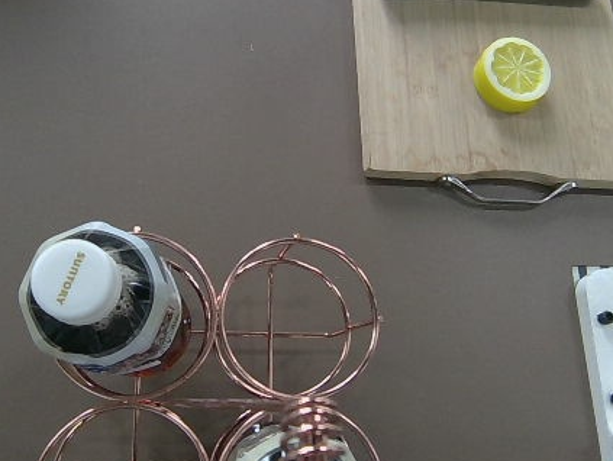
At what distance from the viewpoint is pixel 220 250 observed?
1.630ft

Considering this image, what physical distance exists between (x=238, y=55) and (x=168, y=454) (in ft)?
1.026

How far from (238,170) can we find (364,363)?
173 millimetres

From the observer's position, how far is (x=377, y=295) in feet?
1.678

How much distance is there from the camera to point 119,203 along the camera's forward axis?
492 mm

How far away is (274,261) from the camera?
1.639ft

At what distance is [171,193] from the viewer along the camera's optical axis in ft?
1.650

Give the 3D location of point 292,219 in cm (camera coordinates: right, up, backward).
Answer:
(-1.1, 0.8, -51.6)

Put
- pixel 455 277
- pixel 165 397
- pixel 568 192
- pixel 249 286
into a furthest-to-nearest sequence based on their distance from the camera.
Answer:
pixel 568 192, pixel 455 277, pixel 249 286, pixel 165 397

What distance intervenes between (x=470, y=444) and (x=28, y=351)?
0.317 metres

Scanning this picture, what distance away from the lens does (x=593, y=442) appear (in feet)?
1.676

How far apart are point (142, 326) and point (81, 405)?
6.59 inches

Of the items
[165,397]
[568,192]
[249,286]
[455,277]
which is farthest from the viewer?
[568,192]

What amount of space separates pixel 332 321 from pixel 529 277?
0.541ft

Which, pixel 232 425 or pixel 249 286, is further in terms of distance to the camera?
pixel 249 286

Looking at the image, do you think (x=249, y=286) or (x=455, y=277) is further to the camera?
(x=455, y=277)

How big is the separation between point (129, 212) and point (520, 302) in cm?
30.7

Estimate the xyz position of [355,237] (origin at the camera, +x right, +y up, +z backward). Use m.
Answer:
(0.038, -0.005, -0.522)

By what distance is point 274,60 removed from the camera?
21.88 inches

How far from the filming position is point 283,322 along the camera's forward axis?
0.490 meters

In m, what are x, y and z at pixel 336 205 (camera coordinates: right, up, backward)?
(0.023, 0.020, -0.527)

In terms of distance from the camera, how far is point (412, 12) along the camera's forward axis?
0.582 m
